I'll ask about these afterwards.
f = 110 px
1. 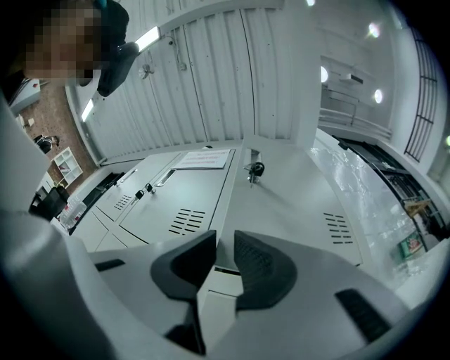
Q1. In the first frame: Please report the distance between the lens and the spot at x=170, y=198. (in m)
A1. It's roughly 0.27m from the lens.

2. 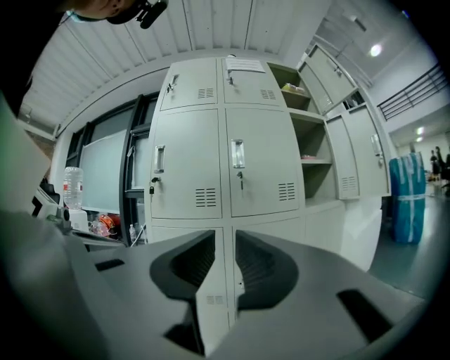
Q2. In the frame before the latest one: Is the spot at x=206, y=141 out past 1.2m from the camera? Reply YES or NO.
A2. YES.

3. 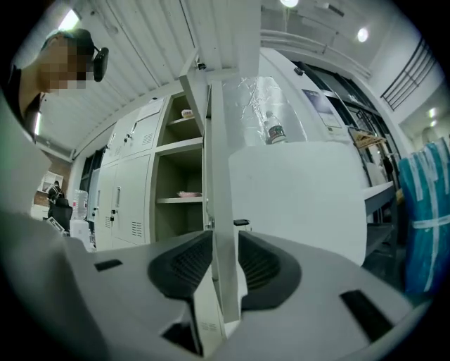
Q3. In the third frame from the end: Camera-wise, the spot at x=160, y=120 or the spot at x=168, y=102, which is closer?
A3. the spot at x=168, y=102

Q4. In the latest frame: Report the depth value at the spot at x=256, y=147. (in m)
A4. Maybe 0.31m.

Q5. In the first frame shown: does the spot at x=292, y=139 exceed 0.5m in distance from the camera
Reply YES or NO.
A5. YES.

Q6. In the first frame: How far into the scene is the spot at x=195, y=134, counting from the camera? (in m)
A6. The camera is 1.59m from the spot at x=195, y=134.

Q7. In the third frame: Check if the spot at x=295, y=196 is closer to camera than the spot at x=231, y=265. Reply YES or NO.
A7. NO.

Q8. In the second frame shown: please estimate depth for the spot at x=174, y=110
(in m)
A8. I'd say 0.39m.

